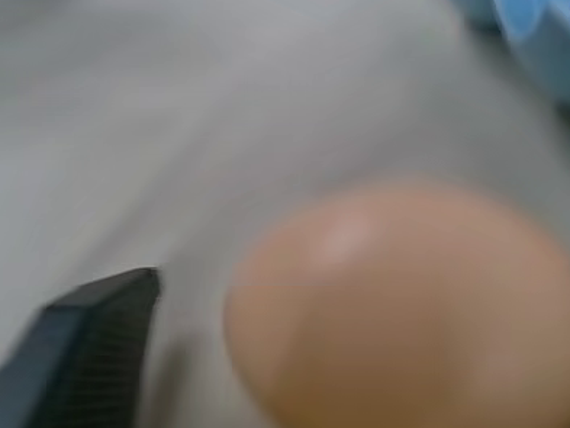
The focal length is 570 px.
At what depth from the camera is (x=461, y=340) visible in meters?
0.066

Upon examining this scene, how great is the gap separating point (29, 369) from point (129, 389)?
0.020m

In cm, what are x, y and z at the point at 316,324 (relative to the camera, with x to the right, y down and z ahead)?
(0.4, 1.4, 7.0)

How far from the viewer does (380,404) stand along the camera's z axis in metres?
0.065

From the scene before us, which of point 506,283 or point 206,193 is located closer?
point 506,283

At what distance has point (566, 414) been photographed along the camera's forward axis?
2.56 inches

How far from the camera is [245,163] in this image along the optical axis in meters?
0.135

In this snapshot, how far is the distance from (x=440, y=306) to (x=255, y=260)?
0.029 metres

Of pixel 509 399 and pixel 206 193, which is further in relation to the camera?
pixel 206 193

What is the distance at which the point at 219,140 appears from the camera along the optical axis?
0.141 meters

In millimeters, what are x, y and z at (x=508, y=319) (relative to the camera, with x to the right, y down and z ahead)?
(27, 13, 67)

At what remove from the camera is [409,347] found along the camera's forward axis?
66 mm

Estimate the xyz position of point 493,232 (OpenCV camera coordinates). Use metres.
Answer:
(0.028, 0.002, 0.075)

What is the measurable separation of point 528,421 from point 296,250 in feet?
0.118

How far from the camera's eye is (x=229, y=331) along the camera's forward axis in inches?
3.24

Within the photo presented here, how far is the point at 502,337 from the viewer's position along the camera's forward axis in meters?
0.066

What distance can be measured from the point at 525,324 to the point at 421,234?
0.017m

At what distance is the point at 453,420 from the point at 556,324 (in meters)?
0.018

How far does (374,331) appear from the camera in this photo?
68mm

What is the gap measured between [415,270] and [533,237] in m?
0.019

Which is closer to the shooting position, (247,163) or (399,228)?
(399,228)
